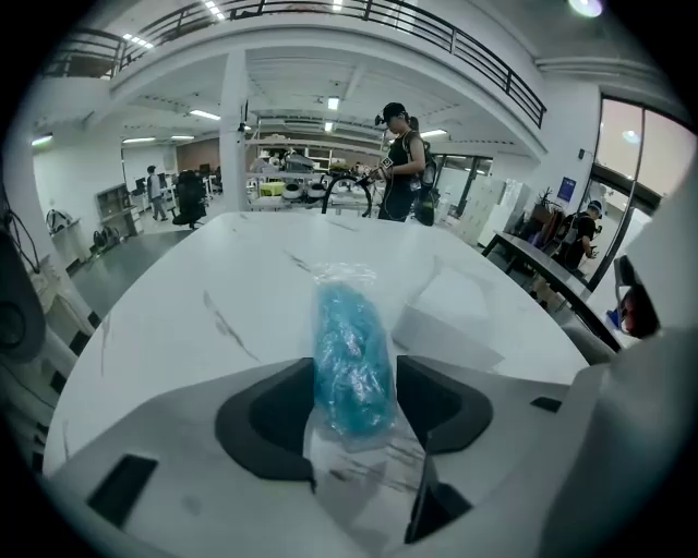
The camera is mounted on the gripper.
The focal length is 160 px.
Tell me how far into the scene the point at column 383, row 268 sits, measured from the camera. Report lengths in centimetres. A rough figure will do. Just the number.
24
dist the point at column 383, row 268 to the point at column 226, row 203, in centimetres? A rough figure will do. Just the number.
241
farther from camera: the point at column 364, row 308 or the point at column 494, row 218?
point at column 494, row 218
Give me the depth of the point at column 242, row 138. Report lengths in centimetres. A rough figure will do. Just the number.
139
